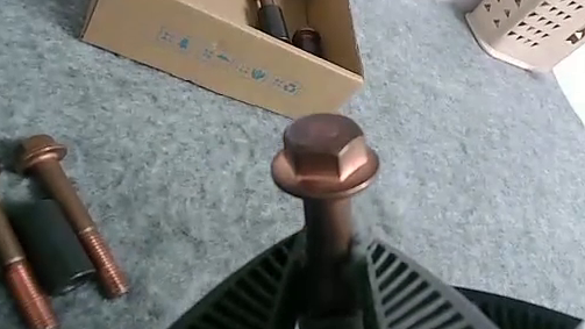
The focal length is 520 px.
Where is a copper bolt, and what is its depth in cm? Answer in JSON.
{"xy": [41, 157], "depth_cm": 21.2}
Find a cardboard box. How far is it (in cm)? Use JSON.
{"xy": [173, 7], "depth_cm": 25.8}
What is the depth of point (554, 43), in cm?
63.1
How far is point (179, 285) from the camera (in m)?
0.228
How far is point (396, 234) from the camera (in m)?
0.333
